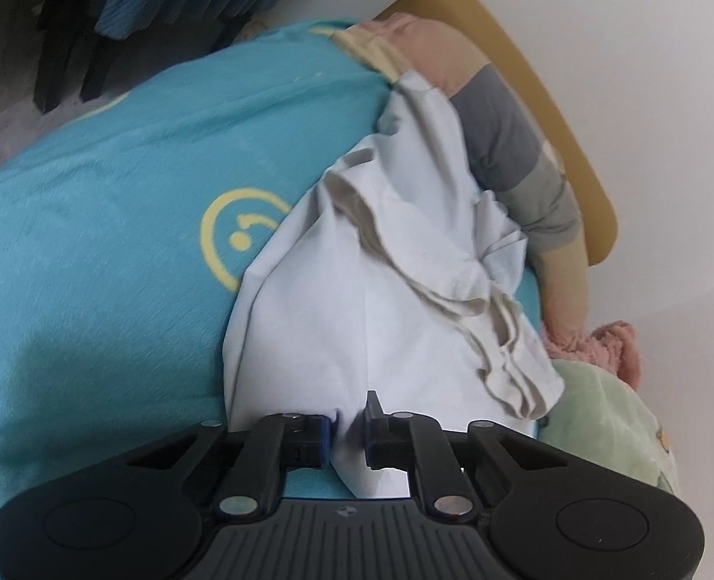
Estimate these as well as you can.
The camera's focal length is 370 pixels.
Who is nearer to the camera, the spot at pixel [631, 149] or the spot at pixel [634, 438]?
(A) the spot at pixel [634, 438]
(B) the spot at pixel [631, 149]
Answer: A
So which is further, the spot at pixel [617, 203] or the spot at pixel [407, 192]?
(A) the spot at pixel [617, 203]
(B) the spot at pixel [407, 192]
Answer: A
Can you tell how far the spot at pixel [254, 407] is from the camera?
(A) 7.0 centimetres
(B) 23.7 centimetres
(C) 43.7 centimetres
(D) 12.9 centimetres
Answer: D
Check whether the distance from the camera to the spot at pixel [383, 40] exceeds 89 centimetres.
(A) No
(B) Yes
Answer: A
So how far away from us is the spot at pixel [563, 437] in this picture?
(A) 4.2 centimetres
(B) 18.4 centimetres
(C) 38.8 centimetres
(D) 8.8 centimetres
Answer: C
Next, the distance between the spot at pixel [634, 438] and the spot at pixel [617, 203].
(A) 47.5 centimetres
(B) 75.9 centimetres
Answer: B
